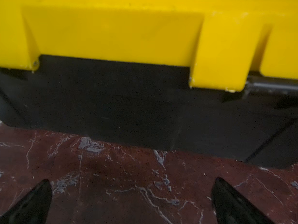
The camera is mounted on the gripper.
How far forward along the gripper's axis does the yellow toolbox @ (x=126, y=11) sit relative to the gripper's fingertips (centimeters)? Around 1.2 cm.
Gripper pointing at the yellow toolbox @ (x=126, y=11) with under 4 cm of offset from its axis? No.
